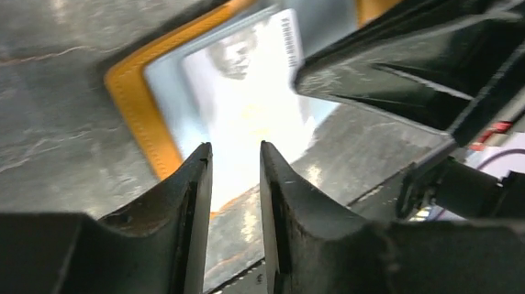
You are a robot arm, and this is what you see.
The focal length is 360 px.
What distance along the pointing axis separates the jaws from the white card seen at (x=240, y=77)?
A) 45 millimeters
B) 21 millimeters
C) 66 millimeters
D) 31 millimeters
D) 31 millimeters
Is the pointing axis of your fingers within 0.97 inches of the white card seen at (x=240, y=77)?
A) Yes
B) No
A) Yes
